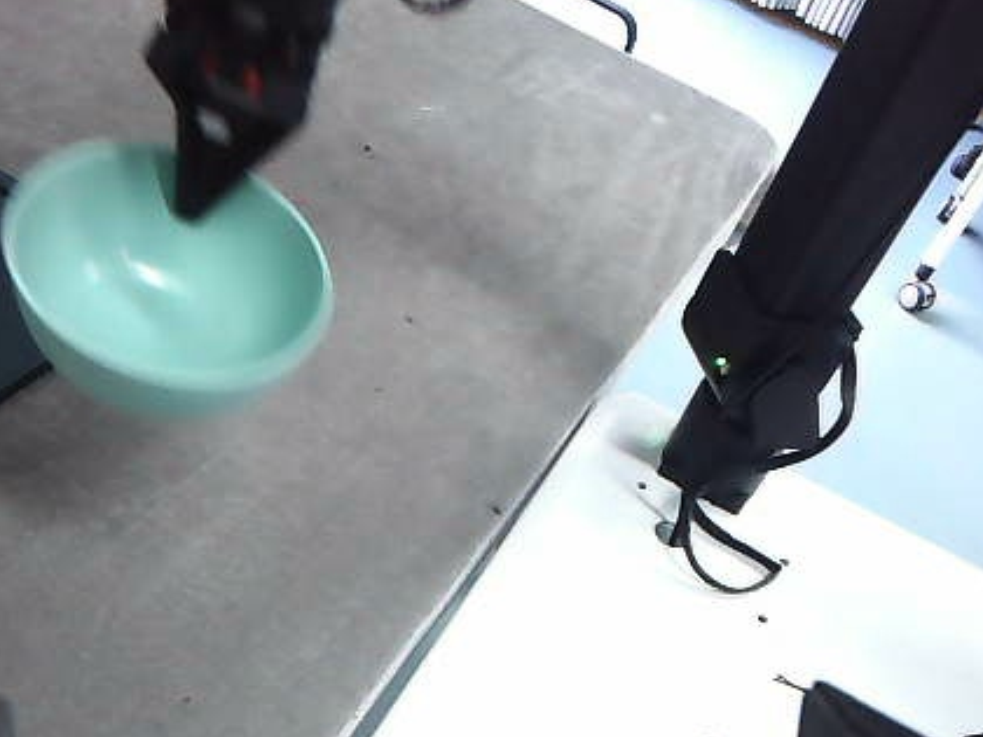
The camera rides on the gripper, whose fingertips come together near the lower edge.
[INFO] the teal-green bowl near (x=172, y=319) lateral position vs fingertips (millimetres; use signs: + is right): -117
[INFO] viewer distance to the teal-green bowl (millimetres): 514
